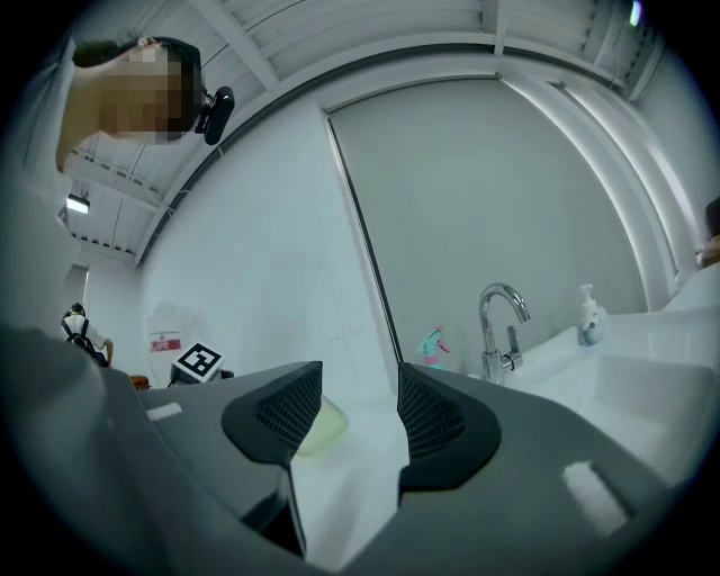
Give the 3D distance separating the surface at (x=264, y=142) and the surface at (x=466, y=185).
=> 1223 millimetres.
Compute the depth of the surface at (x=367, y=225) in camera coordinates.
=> 683 millimetres.
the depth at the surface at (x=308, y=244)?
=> 574 millimetres.
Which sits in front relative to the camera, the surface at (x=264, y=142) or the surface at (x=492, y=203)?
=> The surface at (x=492, y=203).
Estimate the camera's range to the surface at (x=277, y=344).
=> 548 millimetres.
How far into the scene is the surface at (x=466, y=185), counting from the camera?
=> 596 millimetres.
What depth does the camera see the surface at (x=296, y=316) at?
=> 542 millimetres.
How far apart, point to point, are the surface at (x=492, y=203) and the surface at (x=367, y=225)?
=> 534 millimetres.
